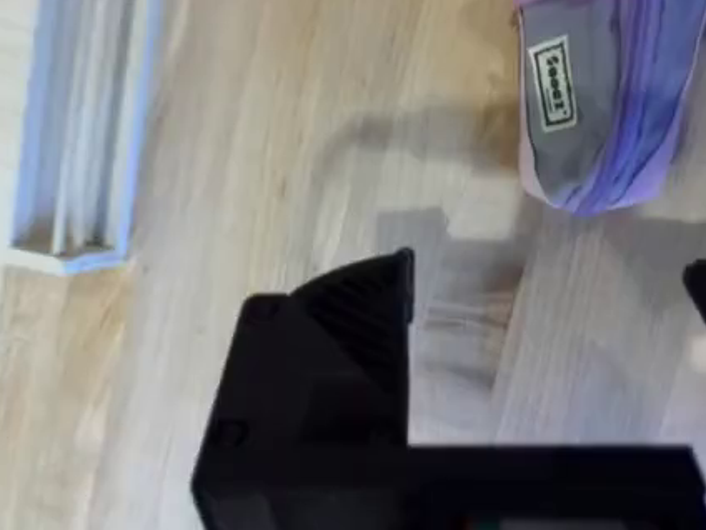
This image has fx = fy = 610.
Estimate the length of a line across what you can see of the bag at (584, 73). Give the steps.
Physical size ≈ 7.6 cm
Edges: (520, 73), (693, 73)
Size in the image = 693 − 520 = 173 px
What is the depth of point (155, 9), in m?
0.36
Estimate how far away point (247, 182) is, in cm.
36.0
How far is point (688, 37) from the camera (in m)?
0.24
